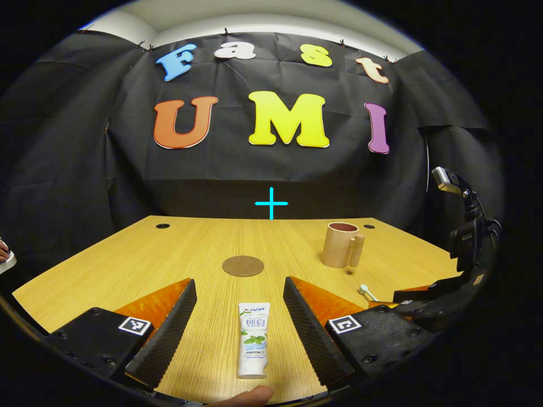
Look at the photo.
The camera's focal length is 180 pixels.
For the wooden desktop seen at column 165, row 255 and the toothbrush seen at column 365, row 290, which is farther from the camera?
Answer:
The wooden desktop.
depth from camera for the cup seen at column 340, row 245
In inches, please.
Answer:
~14.0 in.
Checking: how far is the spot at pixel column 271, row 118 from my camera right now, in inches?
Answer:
~26.2 in.
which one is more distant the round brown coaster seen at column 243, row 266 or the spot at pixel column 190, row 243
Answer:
The spot at pixel column 190, row 243.
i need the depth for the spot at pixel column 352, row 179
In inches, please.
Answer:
~29.6 in.
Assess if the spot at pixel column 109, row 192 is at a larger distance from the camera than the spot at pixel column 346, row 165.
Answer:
No.
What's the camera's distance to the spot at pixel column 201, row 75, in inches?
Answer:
~23.1 in.
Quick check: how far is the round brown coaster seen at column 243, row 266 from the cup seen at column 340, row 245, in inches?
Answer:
~8.4 in.
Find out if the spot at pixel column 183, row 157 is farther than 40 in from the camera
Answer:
No.
